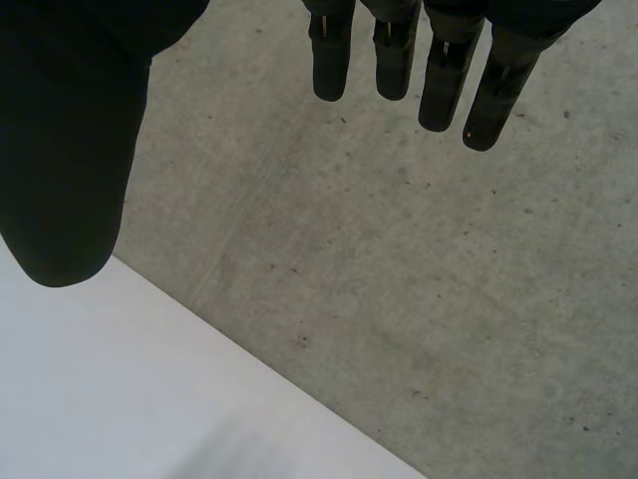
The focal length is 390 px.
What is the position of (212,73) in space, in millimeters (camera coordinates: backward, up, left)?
(-694, 289, 182)

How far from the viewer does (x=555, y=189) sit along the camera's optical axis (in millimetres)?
585

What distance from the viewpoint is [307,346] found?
2.211 ft

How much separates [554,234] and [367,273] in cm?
28.9

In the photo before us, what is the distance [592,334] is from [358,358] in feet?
1.165

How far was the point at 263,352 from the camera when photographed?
690 millimetres

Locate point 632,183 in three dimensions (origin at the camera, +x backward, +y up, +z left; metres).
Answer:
(-0.563, 0.077, -0.459)

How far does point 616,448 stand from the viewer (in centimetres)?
57.8

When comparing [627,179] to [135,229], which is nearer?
[627,179]

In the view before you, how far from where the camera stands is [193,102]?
0.703 meters

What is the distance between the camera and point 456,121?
0.613m

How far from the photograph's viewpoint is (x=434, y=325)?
629 mm

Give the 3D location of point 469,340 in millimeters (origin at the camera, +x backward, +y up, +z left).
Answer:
(-619, -165, -243)

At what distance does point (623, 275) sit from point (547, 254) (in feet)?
0.348

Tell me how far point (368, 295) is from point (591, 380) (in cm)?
35.4

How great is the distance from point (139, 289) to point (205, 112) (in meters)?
0.334

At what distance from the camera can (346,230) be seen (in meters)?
0.654

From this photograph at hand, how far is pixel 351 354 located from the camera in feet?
2.161

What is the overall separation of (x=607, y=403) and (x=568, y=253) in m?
0.229
